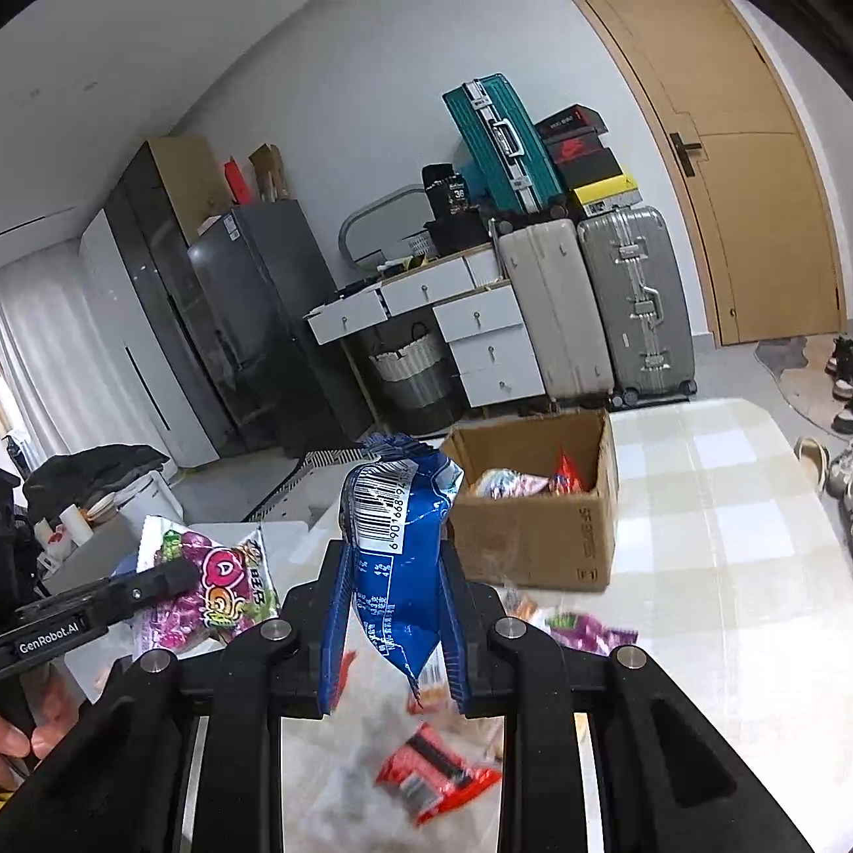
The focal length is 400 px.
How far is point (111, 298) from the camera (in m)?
2.748
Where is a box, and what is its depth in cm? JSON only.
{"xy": [540, 540], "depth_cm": 32.9}
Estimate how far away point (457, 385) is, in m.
2.052
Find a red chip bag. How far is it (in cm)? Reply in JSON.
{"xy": [434, 780], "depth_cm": 22.9}
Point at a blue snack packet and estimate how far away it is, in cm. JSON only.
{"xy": [397, 499], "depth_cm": 12.1}
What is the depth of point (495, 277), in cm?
153.6
